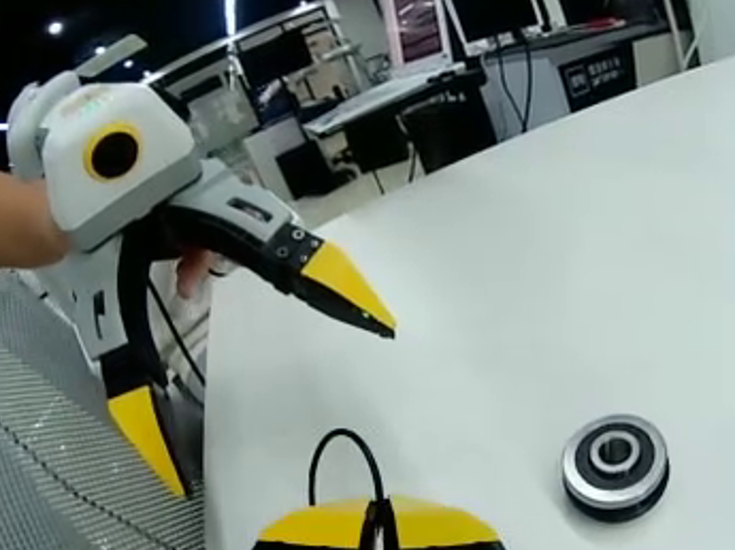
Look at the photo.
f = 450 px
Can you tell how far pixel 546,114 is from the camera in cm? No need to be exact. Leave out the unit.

189

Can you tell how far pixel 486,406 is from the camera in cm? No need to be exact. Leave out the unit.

21

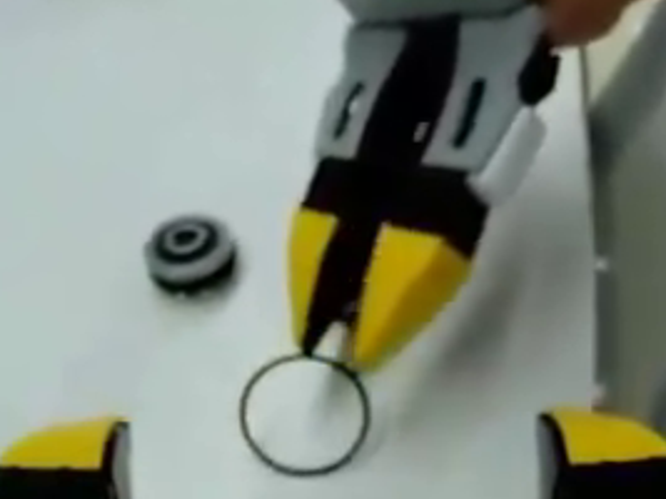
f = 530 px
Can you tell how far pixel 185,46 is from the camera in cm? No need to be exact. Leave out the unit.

47

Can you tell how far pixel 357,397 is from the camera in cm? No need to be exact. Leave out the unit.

20

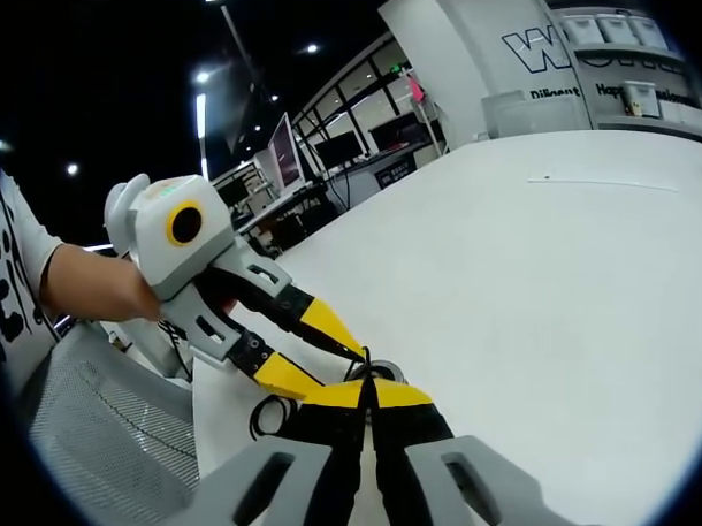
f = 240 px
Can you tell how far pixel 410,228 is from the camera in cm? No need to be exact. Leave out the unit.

35

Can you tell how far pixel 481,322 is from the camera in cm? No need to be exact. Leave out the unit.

15

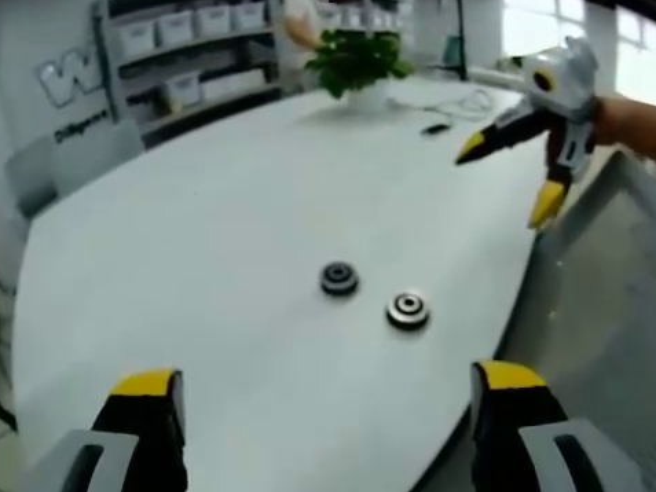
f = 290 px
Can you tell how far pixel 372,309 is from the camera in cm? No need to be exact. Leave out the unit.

30

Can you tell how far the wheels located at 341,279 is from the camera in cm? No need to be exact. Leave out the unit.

31

